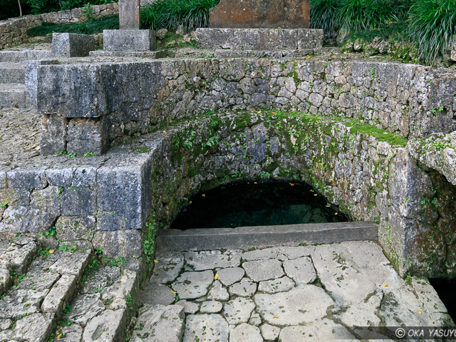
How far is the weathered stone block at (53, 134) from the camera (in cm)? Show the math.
Endpoints: (54, 113), (53, 154)
True size ≈ 36.2 cm
Apparent size = √((54 − 53)² + (154 − 113)²) = 41 px
Focal length ≈ 400 px
Depth = focal length × true size / apparent size = 400 × 36.2 / 41 = 353.2 cm
